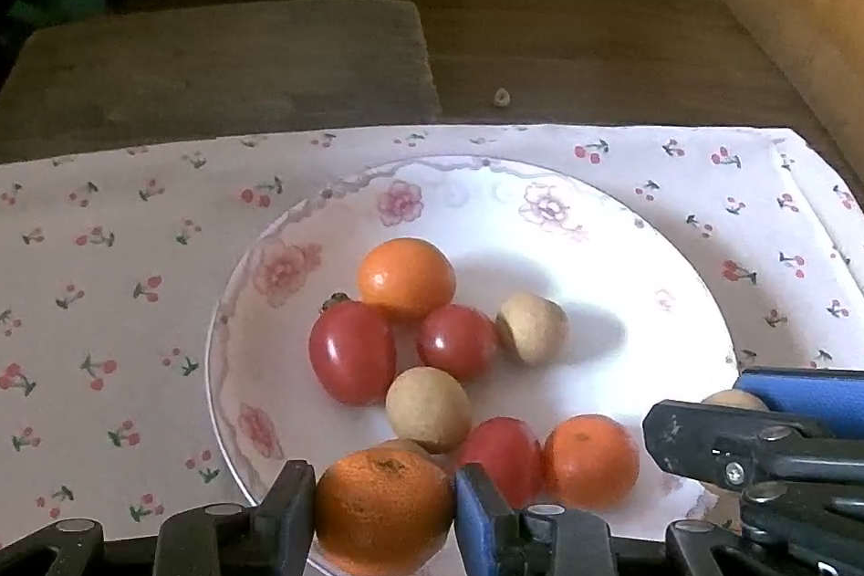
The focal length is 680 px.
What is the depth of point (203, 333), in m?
0.268
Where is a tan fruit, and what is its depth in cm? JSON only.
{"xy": [429, 412], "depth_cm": 21.8}
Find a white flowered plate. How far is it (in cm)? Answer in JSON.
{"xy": [515, 226], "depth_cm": 28.4}
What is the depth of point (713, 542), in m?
0.090
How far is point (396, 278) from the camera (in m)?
0.244
